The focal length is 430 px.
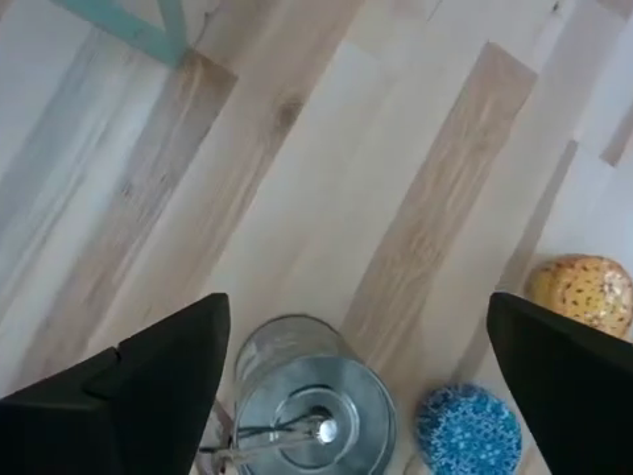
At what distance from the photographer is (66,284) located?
25.5cm

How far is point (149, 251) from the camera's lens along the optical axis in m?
0.265

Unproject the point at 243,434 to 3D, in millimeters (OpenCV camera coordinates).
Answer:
(-32, 87, 187)

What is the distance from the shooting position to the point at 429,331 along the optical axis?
0.988ft

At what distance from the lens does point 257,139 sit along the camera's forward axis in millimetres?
278

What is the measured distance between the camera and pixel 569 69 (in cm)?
32.3

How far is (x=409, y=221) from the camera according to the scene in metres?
0.298

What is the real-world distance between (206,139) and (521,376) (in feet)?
0.763

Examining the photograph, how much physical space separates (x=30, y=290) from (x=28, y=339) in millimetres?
29

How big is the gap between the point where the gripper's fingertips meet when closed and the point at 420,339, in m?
0.207

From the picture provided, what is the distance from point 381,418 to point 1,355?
21.9 cm

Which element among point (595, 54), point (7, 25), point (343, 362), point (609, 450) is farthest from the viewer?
point (595, 54)

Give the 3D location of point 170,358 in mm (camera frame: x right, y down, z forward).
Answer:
(-25, 21, 74)

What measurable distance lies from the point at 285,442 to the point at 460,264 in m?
0.181

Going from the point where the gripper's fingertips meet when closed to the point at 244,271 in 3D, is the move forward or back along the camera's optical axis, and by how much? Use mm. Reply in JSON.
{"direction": "forward", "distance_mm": 167}

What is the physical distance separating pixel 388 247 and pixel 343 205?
0.043 meters

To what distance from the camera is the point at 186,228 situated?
0.269 meters

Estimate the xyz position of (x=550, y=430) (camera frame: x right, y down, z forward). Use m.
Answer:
(0.046, 0.038, 0.082)

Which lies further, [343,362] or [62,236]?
[62,236]

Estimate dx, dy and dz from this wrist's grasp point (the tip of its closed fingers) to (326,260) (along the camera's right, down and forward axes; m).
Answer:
(-0.005, -0.005, 0.178)

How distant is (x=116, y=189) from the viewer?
261 millimetres

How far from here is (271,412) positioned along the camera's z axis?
18.9 cm

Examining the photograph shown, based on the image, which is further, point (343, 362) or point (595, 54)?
point (595, 54)

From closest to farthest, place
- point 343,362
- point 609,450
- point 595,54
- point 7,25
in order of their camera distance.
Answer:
point 609,450 → point 343,362 → point 7,25 → point 595,54

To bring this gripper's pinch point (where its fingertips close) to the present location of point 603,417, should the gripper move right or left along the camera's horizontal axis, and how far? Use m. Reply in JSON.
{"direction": "right", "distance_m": 0.035}

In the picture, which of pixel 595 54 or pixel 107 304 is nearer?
pixel 107 304

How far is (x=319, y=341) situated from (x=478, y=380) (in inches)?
5.83
